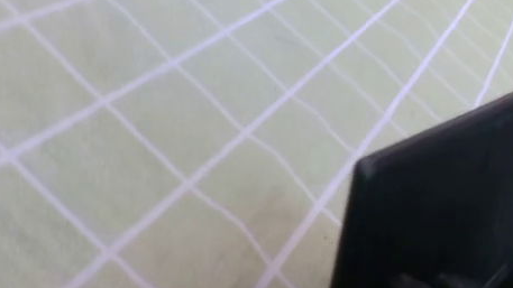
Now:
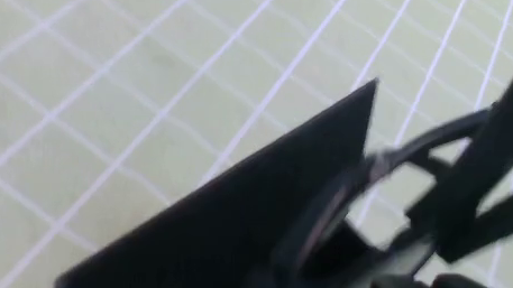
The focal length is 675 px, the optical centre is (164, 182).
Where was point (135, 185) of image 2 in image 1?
[267, 156]
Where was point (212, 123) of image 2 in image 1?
[340, 112]
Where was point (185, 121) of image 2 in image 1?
[314, 102]
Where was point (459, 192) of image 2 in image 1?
moved
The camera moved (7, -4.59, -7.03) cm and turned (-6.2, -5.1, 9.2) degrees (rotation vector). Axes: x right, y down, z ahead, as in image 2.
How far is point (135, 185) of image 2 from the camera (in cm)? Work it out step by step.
Same point in image 1: (267, 156)
Lens distortion: small
Without the rotation = (267, 156) rotated by (6.2, 5.1, -9.2) degrees = (319, 60)
Shift in x = 319 - 135 = 184 px
Pixels from centre = 319 - 164 = 155 px
Depth = (focal length * move right - pixels from centre * move ahead) / shift = (675 * 7 - 155 * (-7.03)) / 184 = (4725 - (-1089.65)) / 184 = 5814.65 / 184 = 31.6 cm
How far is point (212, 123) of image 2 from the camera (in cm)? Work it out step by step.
Same point in image 1: (340, 112)
Lens distortion: small
Without the rotation = (340, 112) rotated by (6.2, 5.1, -9.2) degrees = (390, 1)
Shift in x = 390 - 212 = 178 px
Pixels from centre = 390 - 164 = 226 px
Depth = (focal length * move right - pixels from centre * move ahead) / shift = (675 * 7 - 226 * (-7.03)) / 178 = (4725 - (-1588.78)) / 178 = 6313.78 / 178 = 35.5 cm
